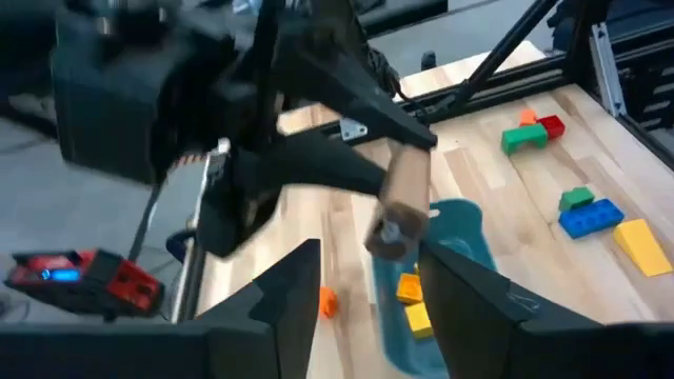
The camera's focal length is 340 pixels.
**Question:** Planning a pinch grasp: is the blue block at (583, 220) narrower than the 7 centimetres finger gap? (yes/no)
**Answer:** Yes.

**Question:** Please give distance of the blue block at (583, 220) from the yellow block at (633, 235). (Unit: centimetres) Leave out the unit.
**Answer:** 5.2

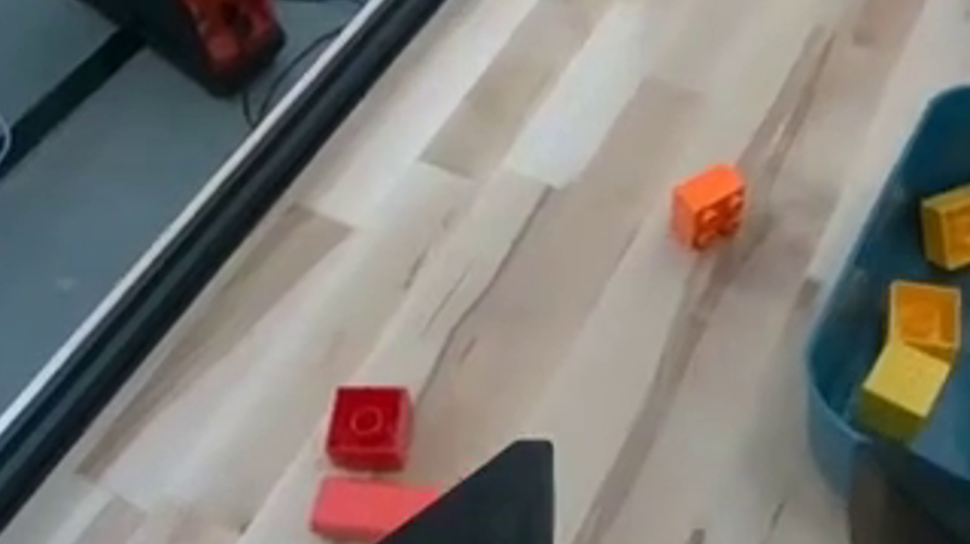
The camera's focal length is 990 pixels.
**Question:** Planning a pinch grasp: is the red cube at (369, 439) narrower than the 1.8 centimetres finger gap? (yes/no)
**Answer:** No.

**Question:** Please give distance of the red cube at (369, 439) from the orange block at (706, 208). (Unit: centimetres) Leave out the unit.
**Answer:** 19.4

